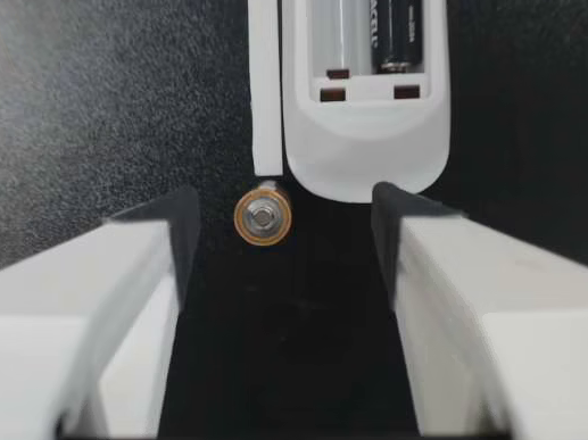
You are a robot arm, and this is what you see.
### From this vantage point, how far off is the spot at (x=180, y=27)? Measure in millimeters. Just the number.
219

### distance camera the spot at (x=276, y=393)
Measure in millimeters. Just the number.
229

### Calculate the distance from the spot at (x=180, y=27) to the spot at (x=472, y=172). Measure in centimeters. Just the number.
9.9

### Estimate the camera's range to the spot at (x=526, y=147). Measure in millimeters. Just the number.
221

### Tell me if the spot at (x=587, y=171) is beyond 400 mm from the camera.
Nope

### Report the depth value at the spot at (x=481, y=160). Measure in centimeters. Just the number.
22.2

